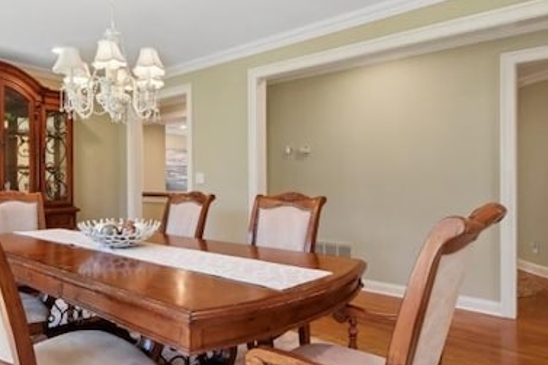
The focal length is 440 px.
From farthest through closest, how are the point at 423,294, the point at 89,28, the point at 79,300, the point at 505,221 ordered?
the point at 505,221 > the point at 89,28 > the point at 79,300 > the point at 423,294

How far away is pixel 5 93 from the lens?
11.7ft

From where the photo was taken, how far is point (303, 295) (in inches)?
57.7

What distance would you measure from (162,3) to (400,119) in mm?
2600

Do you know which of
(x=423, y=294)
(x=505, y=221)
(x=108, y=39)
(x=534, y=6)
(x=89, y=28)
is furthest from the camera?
(x=505, y=221)

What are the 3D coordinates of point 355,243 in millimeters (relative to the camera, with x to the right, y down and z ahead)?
(807, 631, 4761)

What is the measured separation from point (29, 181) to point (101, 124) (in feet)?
4.28

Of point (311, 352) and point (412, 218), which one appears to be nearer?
point (311, 352)

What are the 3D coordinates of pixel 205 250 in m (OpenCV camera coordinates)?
(-0.36, 0.35, 2.22)

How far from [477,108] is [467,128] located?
0.19m

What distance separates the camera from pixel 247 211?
3970 mm

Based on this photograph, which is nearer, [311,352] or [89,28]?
[311,352]

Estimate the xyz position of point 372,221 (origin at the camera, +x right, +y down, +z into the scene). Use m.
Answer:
(0.96, 0.39, 4.67)

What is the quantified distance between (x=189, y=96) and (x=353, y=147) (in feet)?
5.86

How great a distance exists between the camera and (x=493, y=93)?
404 cm

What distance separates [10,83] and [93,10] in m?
1.34

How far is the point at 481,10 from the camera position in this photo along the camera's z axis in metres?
2.89

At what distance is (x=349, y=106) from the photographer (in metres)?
4.77

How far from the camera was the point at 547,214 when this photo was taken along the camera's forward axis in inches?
222

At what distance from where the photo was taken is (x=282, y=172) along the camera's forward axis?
5208 mm

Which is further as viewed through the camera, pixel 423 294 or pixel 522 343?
pixel 522 343

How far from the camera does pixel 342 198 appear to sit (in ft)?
15.9

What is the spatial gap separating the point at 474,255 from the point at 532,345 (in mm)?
975
